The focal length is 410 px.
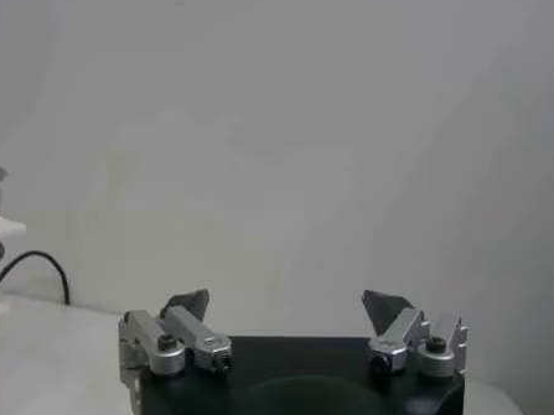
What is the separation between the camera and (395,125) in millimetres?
536

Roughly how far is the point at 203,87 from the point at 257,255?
0.250 m

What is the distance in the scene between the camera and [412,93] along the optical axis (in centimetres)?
53.0

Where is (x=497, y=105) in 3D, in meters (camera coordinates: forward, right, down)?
(0.517, 0.280, -0.129)

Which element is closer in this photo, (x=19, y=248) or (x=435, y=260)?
(x=435, y=260)

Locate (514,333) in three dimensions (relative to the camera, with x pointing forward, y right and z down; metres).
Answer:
(0.541, 0.314, 0.167)

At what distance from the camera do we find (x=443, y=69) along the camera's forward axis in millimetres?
522

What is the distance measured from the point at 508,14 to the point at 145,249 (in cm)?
58.0

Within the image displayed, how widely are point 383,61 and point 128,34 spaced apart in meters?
0.362

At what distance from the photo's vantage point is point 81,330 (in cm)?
54.7

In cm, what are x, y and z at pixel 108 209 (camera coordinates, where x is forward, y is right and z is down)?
(60.4, -25.4, 0.4)

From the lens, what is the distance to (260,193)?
57.0 centimetres

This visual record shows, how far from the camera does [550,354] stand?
0.537 meters

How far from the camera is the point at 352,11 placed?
530mm

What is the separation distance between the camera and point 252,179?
0.570 meters

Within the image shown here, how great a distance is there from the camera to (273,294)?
58.1 cm

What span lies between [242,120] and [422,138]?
242 mm

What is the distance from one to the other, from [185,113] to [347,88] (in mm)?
229

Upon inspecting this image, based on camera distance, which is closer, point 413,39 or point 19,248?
point 413,39

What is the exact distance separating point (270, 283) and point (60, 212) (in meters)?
0.342

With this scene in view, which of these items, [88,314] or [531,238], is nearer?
[531,238]
